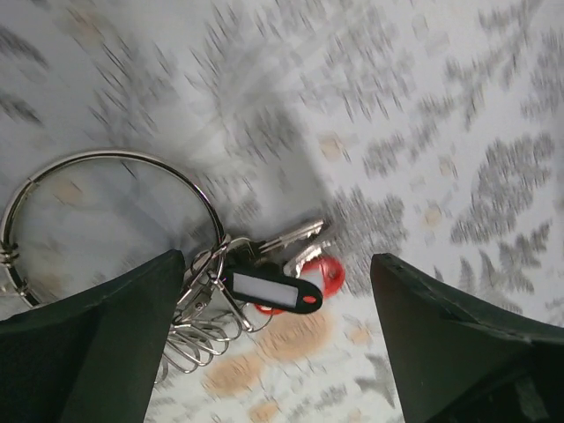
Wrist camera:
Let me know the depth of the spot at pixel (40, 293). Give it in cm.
Depth: 14 cm.
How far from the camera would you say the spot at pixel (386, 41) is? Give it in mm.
Roughly 140 mm from the viewpoint.
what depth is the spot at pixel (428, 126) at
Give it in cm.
About 16 cm.
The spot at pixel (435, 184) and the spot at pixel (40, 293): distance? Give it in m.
approx 0.19 m
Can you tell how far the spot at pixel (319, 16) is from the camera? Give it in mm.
Somewhere near 130 mm.
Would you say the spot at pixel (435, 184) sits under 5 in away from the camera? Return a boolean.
false
